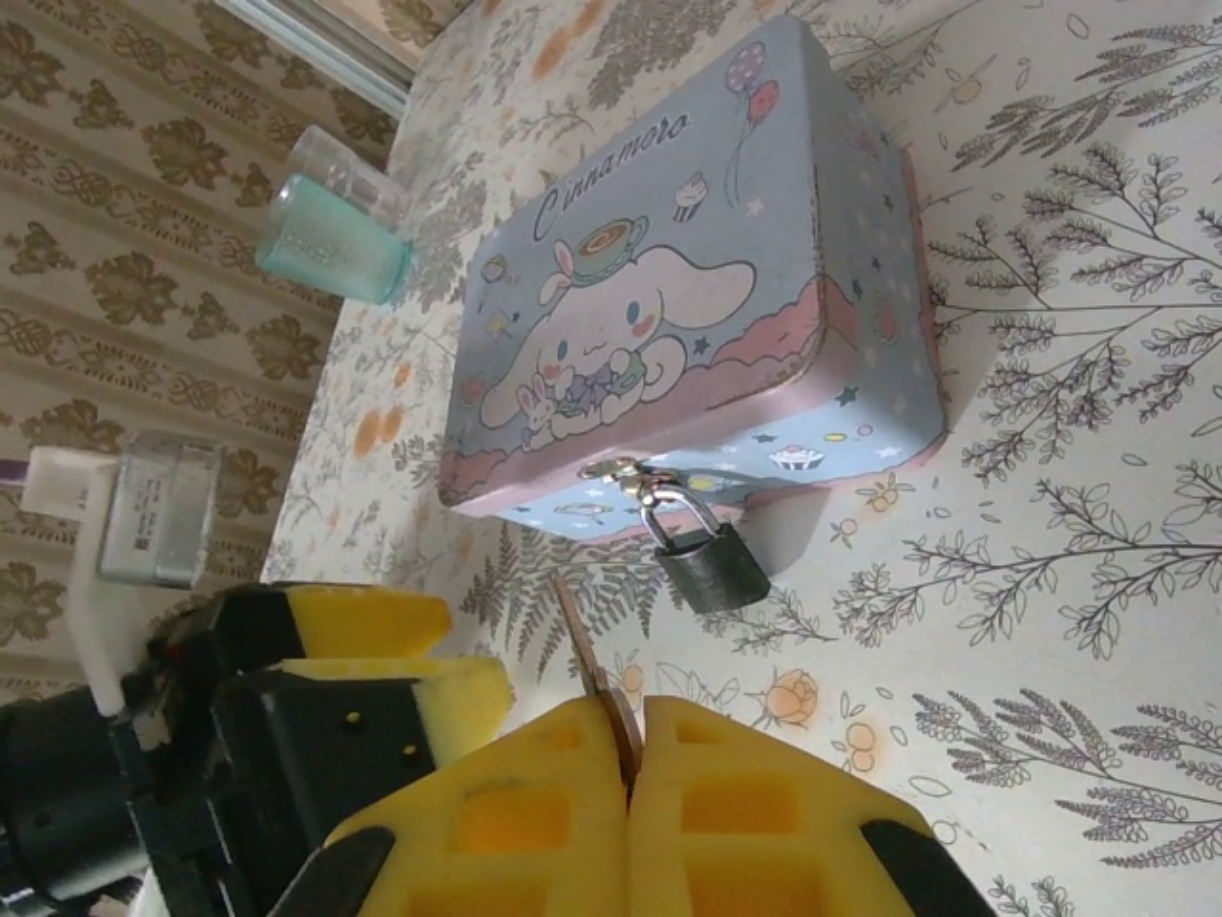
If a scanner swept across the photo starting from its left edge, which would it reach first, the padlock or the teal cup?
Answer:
the teal cup
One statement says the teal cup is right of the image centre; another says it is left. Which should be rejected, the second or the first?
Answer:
the first
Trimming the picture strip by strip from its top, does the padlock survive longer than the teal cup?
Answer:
yes
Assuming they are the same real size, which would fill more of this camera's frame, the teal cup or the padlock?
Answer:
the padlock
